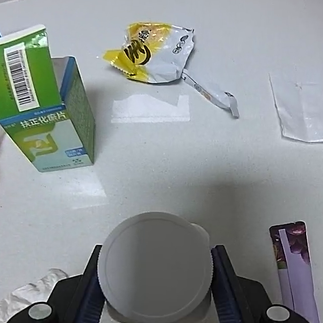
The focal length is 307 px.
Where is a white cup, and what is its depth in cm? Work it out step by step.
Location: (155, 268)
Opposite edges: (97, 268), (212, 268)
Span in pixels = 212 - 97 = 115 px
Physical span ≈ 3.5 cm
Depth = focal length × physical span / span in pixels = 307 × 3.5 / 115 = 9.3 cm
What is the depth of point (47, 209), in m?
0.221
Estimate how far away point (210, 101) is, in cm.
26.0
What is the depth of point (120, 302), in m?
0.084
